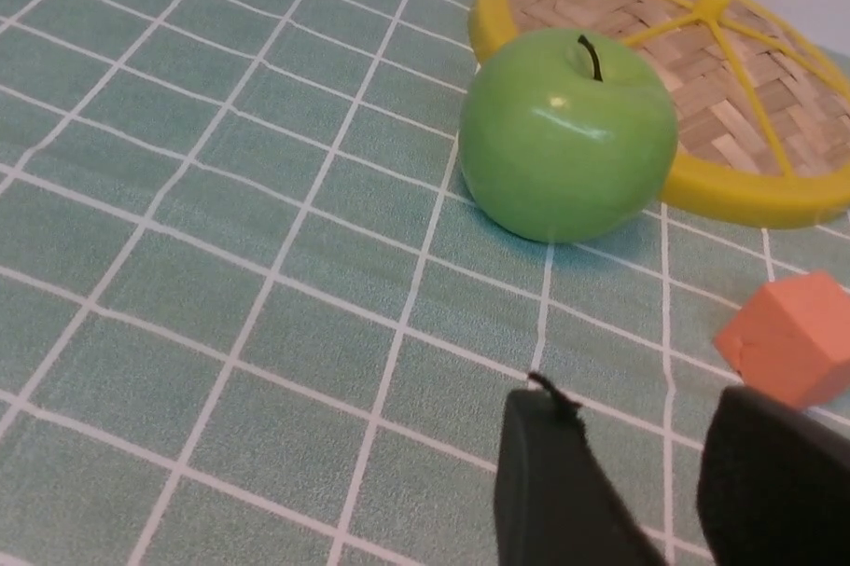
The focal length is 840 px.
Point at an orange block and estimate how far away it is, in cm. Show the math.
Location: (801, 343)
Edge pixels: (755, 293), (845, 389)
Size in pixels = √((845 − 755)² + (389 − 293)²) = 132 px
Physical size ≈ 4.5 cm
Distance from the camera = focal length × physical size / size in pixels = 840 × 4.5 / 132 = 28.6 cm
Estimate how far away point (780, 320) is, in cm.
29.4
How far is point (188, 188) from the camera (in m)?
0.304
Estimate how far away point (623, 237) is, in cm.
35.0
